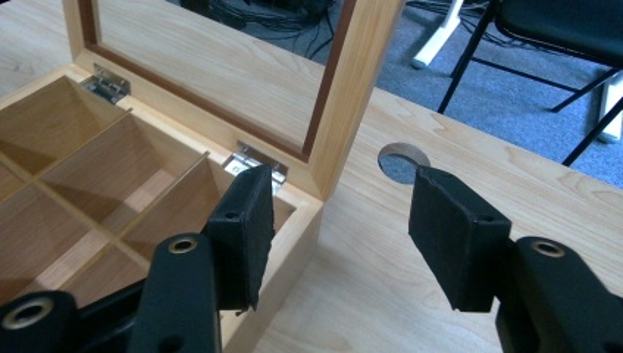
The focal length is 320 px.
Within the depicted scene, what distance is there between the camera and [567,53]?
817mm

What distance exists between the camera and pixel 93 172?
0.703 feet

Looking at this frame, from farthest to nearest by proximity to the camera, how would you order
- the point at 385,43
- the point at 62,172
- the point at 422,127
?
1. the point at 422,127
2. the point at 62,172
3. the point at 385,43

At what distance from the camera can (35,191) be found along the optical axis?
18.5cm

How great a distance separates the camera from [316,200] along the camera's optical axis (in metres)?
0.184

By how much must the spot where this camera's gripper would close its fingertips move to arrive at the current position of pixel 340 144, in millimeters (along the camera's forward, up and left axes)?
(56, 23, -6)

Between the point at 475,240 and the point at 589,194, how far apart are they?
309mm

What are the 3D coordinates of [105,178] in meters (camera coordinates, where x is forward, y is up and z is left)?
(0.225, -0.002, 0.146)

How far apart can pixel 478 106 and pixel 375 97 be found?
110.4 centimetres

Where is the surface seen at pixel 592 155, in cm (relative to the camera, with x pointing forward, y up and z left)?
(113.4, 7.5, -100.8)

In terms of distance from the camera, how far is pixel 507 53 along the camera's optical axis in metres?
1.496

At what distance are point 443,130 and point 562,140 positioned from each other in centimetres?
117.2

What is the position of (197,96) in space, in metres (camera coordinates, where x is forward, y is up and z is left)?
(0.207, 0.052, 0.074)

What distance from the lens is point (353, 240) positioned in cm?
25.1

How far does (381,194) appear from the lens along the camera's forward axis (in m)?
0.277

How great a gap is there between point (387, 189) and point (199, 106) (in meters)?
0.168

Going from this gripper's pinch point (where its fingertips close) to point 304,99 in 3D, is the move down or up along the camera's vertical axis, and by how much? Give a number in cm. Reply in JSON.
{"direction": "up", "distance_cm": 5.0}

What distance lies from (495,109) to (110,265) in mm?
1406

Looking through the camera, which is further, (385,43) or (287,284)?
(287,284)

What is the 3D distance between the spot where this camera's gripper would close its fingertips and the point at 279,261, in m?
0.068

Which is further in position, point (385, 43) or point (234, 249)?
point (385, 43)

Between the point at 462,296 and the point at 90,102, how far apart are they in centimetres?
28.1

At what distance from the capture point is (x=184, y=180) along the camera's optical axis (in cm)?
19.1

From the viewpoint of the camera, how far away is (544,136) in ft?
3.897

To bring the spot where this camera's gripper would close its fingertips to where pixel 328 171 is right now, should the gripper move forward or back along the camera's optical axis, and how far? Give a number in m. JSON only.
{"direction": "forward", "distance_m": 0.065}

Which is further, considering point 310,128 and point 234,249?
point 310,128

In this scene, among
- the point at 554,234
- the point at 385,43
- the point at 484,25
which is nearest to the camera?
the point at 385,43
